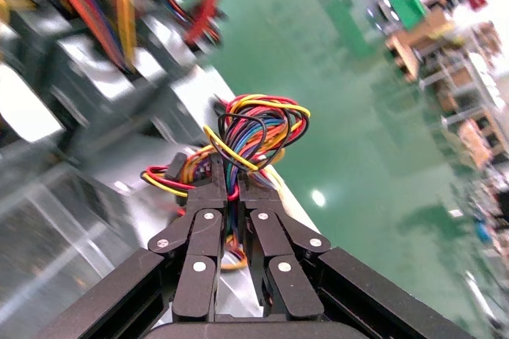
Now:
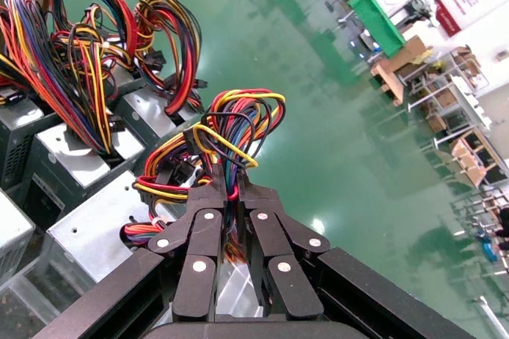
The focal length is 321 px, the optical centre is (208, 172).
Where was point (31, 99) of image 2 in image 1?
[53, 5]
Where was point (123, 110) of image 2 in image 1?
[142, 31]
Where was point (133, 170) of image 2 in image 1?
[154, 95]
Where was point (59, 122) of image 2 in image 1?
[81, 35]
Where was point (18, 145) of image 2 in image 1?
[42, 52]
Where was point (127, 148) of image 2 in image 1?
[147, 69]
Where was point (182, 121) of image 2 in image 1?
[199, 50]
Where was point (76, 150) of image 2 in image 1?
[100, 62]
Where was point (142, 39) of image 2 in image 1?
out of view
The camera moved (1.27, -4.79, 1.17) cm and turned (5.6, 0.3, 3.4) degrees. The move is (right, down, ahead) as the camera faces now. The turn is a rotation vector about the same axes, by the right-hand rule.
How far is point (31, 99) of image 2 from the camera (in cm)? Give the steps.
Match in image 1: (53, 5)
Lens distortion: small
Without the rotation = (53, 5) rotated by (-5.6, -0.3, -3.4) degrees = (49, 52)
Shift in y = 52 - 99 = -47 px
Pixels from centre = 52 - 172 = -120 px
Depth = (focal length * move down - pixels from centre * move ahead) / shift = (321 * (-4.79) - (-120) * 1.17) / (-47) = (-1537.59 - (-140.4)) / (-47) = -1397.19 / (-47) = 29.7 cm
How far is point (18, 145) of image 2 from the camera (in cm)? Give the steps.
Match in image 1: (42, 52)
Lens distortion: small
Without the rotation = (42, 52) rotated by (-5.6, -0.3, -3.4) degrees = (39, 96)
Shift in y = 96 - 145 = -49 px
Pixels from centre = 96 - 172 = -76 px
Depth = (focal length * move down - pixels from centre * move ahead) / shift = (321 * (-4.79) - (-76) * 1.17) / (-49) = (-1537.59 - (-88.92)) / (-49) = -1448.67 / (-49) = 29.6 cm
